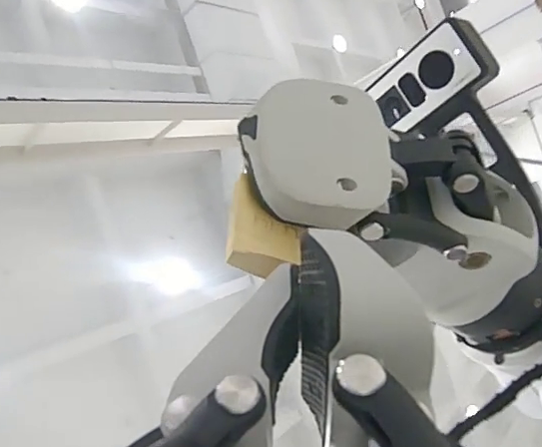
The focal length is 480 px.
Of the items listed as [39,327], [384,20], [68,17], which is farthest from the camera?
[384,20]

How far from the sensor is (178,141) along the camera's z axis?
332.4 centimetres

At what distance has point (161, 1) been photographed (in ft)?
13.297

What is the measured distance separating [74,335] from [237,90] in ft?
7.318

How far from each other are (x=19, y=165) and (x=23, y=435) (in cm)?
149.6

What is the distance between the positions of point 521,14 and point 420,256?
6.681 m

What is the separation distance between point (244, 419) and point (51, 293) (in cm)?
304.7

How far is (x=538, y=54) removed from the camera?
5.792 metres

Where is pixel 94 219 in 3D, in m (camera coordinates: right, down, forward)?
(-1.137, -0.035, 3.137)

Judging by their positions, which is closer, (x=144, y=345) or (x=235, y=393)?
(x=235, y=393)

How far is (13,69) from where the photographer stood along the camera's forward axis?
9.539 ft

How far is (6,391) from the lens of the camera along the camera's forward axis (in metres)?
2.461

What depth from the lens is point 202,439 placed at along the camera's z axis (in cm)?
8.1

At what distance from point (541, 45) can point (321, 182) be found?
6764 mm

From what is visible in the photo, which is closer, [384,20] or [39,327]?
[39,327]

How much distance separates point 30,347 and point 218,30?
9.107 feet

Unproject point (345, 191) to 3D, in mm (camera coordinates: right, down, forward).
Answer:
(25, -11, 156)

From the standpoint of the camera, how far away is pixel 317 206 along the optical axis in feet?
0.501

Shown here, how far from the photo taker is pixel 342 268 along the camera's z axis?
11.2 cm

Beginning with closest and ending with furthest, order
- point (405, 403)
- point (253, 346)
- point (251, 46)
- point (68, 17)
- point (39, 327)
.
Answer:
point (405, 403) → point (253, 346) → point (39, 327) → point (68, 17) → point (251, 46)

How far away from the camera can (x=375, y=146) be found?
0.545 feet

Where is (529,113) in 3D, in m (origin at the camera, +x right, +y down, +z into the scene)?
(3.233, -1.378, 5.963)

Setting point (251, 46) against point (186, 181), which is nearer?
point (186, 181)
